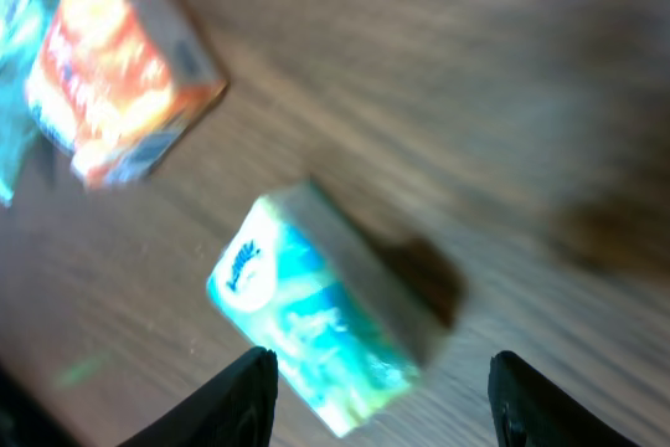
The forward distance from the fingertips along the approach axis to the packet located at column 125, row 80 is 6.7 centimetres.
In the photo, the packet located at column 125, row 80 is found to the left of the gripper.
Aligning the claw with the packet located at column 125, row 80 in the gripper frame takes 8.6 centimetres left and 5.9 centimetres up.
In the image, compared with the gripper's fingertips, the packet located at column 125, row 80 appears higher.
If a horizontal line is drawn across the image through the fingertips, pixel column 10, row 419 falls below it.
